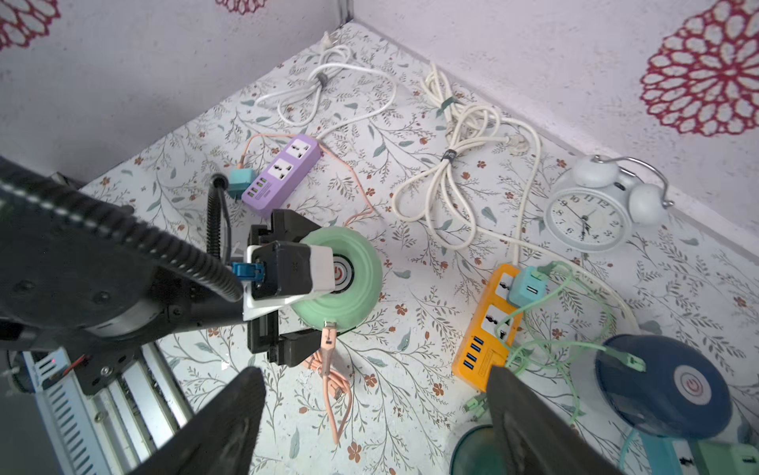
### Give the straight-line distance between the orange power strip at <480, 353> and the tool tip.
Approximately 11.4 in

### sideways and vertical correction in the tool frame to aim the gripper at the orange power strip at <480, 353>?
5.1 in to the right; 7.5 in down

